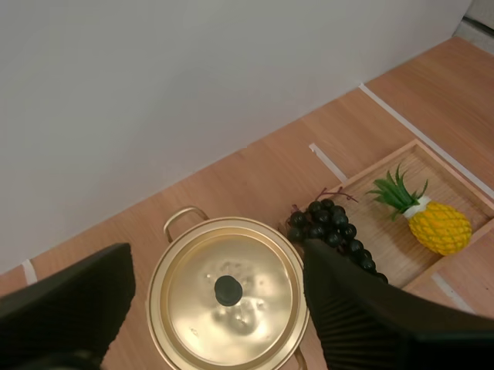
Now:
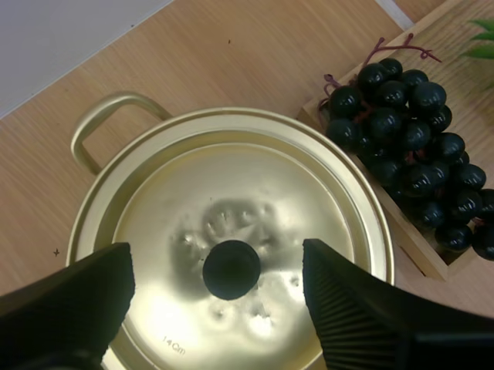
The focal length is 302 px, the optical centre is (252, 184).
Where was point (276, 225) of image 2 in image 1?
[253, 274]
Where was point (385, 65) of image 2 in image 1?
[323, 203]
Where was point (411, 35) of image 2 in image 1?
[341, 187]
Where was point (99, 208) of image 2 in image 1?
[169, 258]
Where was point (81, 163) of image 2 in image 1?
[165, 235]
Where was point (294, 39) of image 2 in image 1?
[280, 184]
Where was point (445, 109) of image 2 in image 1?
[351, 227]
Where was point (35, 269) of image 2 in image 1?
hidden
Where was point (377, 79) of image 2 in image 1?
[317, 209]
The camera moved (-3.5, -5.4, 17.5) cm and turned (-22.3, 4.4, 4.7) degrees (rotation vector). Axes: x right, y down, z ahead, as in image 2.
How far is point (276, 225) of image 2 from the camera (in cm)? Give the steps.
Same point in image 1: (253, 274)
Lens distortion: small
Without the rotation = (253, 274) rotated by (22.3, -4.4, -4.7) degrees = (232, 155)
Disparity in y = 155 - 225 = -70 px
Pixels from centre = 155 - 184 = -29 px
Depth = (focal length * move down - pixels from centre * move ahead) / disparity = (302 * (-5.4) - (-29) * 17.5) / (-70) = (-1630.8 - (-507.5)) / (-70) = -1123.3 / (-70) = 16.0 cm
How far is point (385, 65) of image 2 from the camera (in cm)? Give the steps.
Same point in image 1: (323, 203)
Lens distortion: small
Without the rotation = (323, 203) rotated by (22.3, -4.4, -4.7) degrees = (298, 77)
Disparity in x = 298 - 385 = -87 px
Pixels from centre = 298 - 252 = 46 px
Depth = (focal length * move right - pixels from centre * move ahead) / disparity = (302 * (-3.5) - 46 * 17.5) / (-87) = (-1057 - 805) / (-87) = -1862 / (-87) = 21.4 cm
